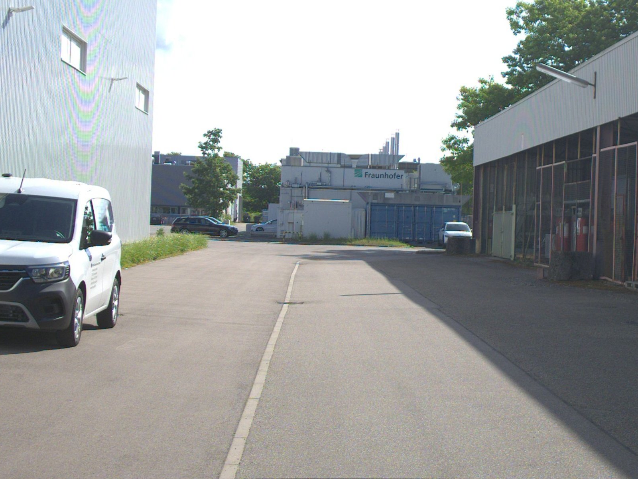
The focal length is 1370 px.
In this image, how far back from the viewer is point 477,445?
9218 millimetres

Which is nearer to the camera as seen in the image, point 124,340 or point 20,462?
point 20,462

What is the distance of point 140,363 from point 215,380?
4.22 feet

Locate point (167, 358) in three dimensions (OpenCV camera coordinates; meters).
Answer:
(-1.57, 1.22, 14.18)

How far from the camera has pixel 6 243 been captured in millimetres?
14384

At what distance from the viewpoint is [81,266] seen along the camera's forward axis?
14.4 m

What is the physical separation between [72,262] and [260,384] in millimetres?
2905

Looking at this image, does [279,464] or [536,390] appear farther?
[536,390]

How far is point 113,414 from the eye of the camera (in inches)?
404

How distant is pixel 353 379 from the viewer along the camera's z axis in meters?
12.9

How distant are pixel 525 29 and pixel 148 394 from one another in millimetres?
62646

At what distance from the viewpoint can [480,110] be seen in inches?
2662

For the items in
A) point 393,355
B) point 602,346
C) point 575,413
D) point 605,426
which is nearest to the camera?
point 605,426

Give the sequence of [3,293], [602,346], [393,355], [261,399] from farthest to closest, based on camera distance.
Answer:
1. [602,346]
2. [393,355]
3. [3,293]
4. [261,399]

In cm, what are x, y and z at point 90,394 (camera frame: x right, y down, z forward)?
(-188, 127, 1129)

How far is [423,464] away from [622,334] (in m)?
10.0

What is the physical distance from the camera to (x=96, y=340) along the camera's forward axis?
1569cm

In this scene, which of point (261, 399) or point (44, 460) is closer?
point (44, 460)

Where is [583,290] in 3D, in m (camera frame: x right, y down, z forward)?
(5.72, 1.09, 29.48)

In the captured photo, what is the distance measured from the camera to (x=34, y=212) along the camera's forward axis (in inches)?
643

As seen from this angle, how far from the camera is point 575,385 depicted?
41.0ft

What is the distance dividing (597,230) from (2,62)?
17921 millimetres

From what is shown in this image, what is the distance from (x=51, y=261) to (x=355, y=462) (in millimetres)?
6286
